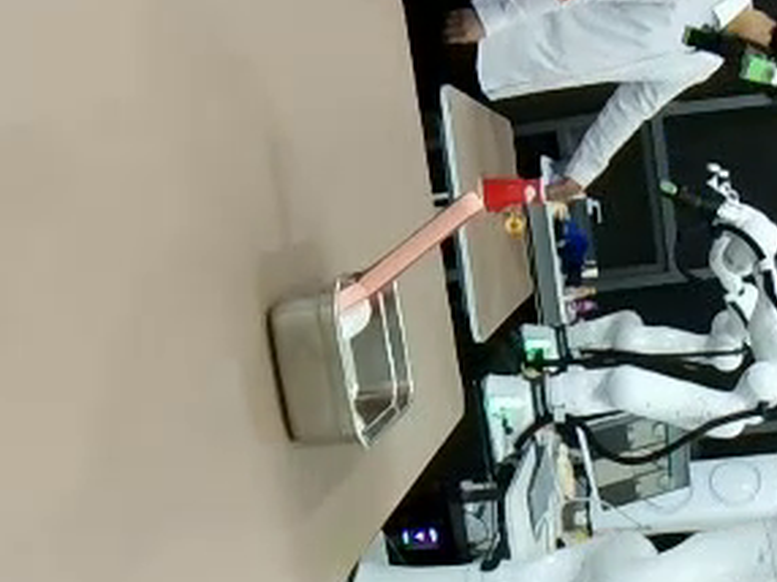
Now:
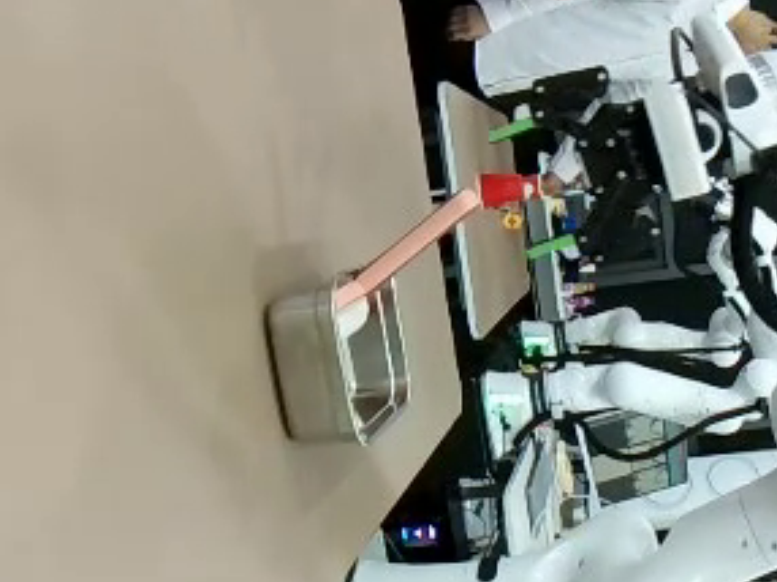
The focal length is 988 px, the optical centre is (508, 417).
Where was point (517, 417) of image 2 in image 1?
[519, 420]
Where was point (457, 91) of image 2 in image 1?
[460, 94]
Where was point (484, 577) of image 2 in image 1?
[486, 580]
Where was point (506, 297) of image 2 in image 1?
[508, 301]
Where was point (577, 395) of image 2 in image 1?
[579, 399]
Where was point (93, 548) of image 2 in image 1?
[95, 548]
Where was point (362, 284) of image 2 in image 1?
[364, 286]
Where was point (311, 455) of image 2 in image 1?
[312, 457]
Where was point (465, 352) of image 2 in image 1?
[467, 355]
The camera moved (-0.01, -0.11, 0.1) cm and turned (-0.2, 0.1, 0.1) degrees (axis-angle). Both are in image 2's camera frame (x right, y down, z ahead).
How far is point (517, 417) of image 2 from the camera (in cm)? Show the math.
Same point in image 1: (519, 420)
Lens distortion: small
Without the rotation = (519, 420) rotated by (0.2, -0.1, -0.1) degrees = (517, 417)
Parallax in x = 517 - 517 = 0 px, too small to triangulate
Depth by eye ~ 236.8 cm
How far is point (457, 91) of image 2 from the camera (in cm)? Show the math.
Same point in image 1: (460, 94)
Lens distortion: too large to triangulate
Depth by eye ~ 232.9 cm
